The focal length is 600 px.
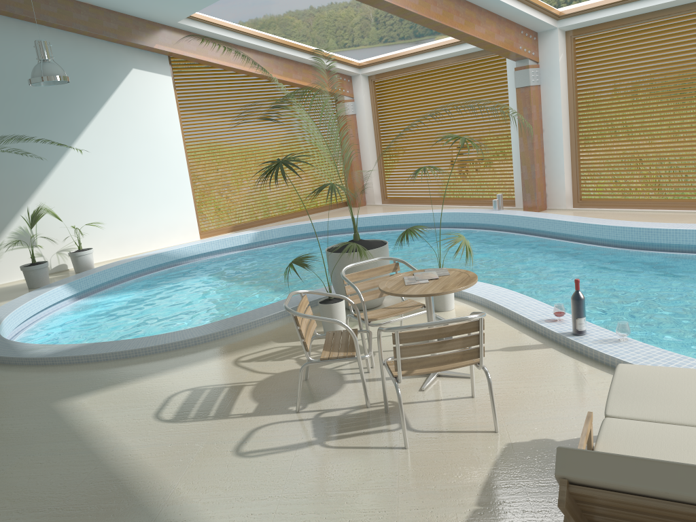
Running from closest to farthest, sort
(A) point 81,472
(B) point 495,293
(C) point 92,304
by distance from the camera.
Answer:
(A) point 81,472 < (B) point 495,293 < (C) point 92,304

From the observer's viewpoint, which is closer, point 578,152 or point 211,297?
point 211,297

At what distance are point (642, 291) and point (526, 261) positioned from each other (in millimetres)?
2058

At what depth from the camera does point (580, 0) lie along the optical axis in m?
16.3

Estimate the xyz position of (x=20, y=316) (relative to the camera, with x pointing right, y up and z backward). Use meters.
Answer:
(-4.35, -0.74, -8.01)

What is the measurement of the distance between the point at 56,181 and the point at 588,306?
8.96 m

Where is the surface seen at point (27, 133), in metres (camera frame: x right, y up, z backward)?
(-5.44, 2.16, -10.23)

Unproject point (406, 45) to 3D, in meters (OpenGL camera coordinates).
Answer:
(1.80, 6.68, -18.72)

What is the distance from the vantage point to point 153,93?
11.5 metres

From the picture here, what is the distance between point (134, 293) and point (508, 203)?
7.10 meters

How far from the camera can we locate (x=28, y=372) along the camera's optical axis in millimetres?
5619

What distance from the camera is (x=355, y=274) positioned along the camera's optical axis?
16.4 feet

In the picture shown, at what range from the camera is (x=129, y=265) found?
10503mm

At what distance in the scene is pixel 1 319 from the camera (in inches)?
293

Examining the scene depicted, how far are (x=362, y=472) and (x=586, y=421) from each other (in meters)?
1.32

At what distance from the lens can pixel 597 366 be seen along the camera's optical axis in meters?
4.24

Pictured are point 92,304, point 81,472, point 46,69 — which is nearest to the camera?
point 81,472

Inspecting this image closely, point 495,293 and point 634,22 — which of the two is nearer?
point 495,293

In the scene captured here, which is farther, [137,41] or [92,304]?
[137,41]

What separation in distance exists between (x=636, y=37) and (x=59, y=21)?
9423 millimetres

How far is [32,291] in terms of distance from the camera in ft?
29.2

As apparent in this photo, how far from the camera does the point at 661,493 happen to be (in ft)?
5.13

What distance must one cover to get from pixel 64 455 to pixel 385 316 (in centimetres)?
245
